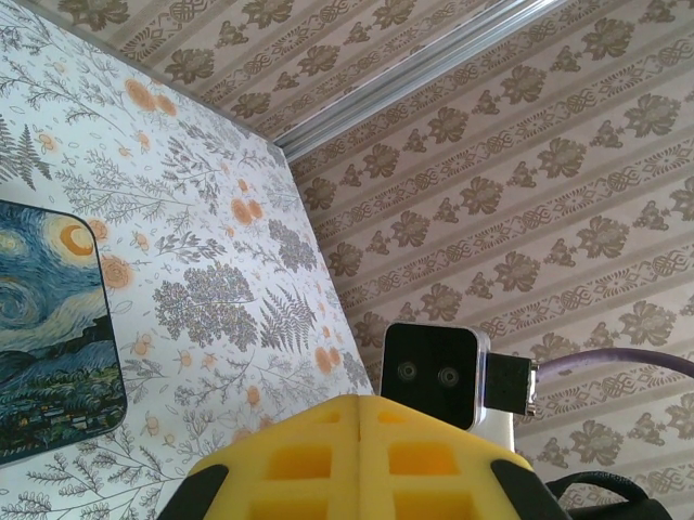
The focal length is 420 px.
### The spot at pixel [287, 295] is how far from the camera?
Approx. 59.6 centimetres

### i need the depth for the tin @ [49, 326]
Approx. 21.2 centimetres

### Check whether the distance from the camera to the spot at pixel [525, 338] is below 90 centimetres.
Yes

### From the camera's viewpoint, is the spot at pixel [95, 254] closer in than the spot at pixel [553, 208]?
Yes

### The spot at pixel [503, 90] is how far from the camera?
Approx. 71.2 centimetres

### How far back from the lens is the spot at pixel [305, 283]?
Approx. 66.1 centimetres

### Please tell me the depth of the spot at pixel [509, 389] as seen from the camera.
Approx. 16.8 centimetres

